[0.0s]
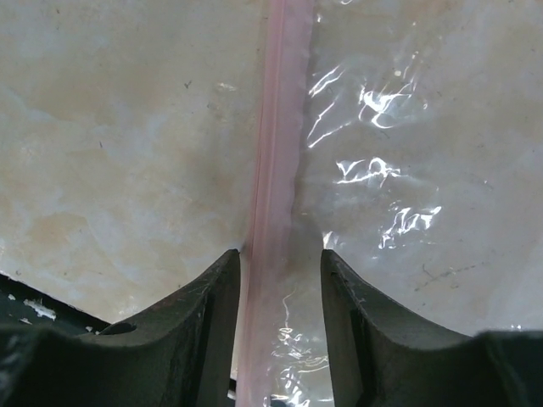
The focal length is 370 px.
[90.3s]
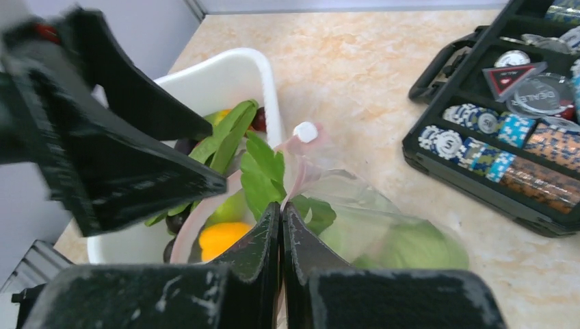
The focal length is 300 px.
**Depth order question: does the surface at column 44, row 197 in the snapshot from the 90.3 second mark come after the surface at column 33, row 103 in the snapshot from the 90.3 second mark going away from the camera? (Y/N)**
Y

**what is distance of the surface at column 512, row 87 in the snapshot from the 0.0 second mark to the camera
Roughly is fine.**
around 14 cm

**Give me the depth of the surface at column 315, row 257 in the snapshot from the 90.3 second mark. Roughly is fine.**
around 8 cm

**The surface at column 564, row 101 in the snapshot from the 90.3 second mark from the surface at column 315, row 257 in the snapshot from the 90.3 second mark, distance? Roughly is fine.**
around 43 cm

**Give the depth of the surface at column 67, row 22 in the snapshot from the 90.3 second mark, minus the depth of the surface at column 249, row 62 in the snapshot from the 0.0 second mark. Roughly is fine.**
4 cm

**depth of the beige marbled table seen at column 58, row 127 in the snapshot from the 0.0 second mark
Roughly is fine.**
around 14 cm

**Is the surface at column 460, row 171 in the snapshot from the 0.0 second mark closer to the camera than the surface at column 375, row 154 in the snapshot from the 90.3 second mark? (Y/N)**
Y

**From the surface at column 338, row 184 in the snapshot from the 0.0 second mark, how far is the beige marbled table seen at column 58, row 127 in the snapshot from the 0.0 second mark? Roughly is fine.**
around 11 cm

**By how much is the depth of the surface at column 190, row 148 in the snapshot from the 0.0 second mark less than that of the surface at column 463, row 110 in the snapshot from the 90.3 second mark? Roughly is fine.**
25 cm

